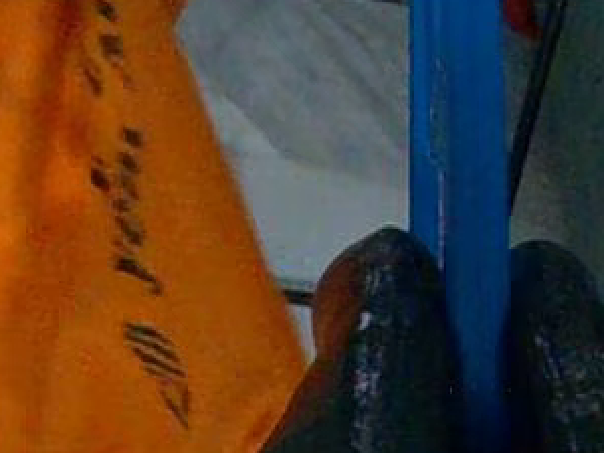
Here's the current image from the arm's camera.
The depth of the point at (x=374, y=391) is 0.065 meters.
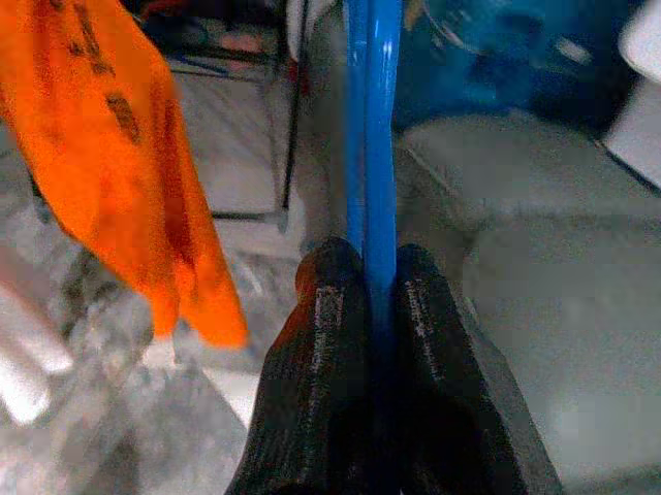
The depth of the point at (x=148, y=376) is 0.751 meters.
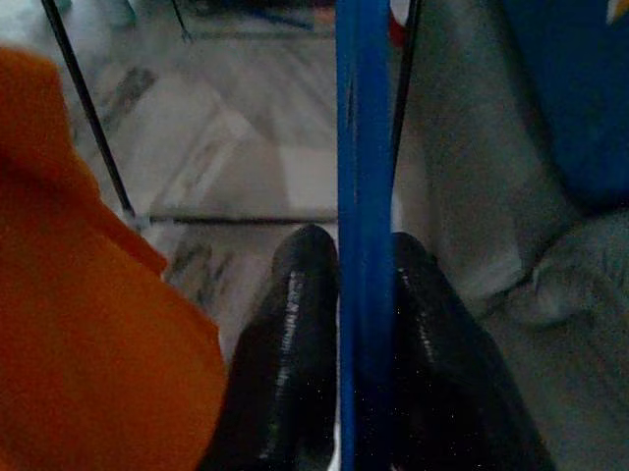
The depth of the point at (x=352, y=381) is 0.064 meters.
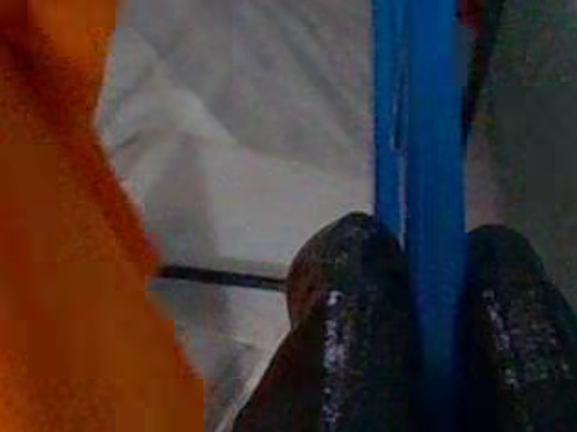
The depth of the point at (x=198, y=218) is 0.909 meters.
